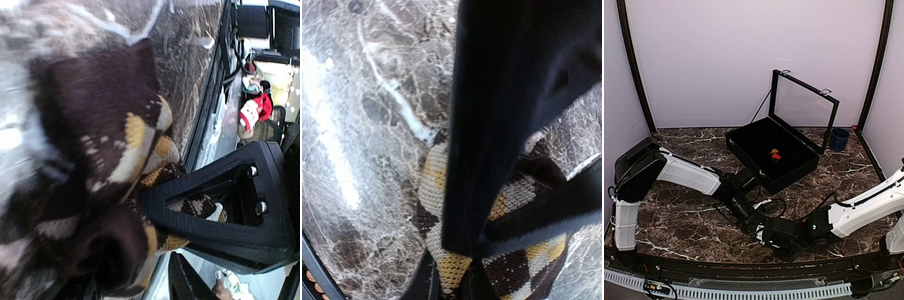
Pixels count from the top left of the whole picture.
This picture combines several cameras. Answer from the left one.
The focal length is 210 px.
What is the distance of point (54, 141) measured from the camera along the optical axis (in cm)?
6.7

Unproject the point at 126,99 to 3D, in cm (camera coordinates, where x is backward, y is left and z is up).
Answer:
(-9.3, 1.0, 2.2)

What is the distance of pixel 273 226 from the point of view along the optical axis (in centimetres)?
8.4

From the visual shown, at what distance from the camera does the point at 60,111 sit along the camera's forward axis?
0.067 m

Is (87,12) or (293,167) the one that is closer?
(87,12)

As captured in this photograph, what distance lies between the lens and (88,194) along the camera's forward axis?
0.284 feet

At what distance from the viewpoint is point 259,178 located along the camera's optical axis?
10.4cm

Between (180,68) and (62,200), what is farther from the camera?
(180,68)

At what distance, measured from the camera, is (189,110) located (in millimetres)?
185

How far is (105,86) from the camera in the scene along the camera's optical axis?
8.2cm

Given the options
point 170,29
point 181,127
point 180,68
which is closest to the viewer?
point 170,29

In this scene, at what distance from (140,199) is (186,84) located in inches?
4.13

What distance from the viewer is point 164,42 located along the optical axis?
123mm

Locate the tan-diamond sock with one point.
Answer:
[121, 144]

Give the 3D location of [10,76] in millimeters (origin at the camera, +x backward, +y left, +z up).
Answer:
(-48, 38, 21)

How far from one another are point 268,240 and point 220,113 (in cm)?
24.7

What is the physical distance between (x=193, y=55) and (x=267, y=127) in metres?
1.678

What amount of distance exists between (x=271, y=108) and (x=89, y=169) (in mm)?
688
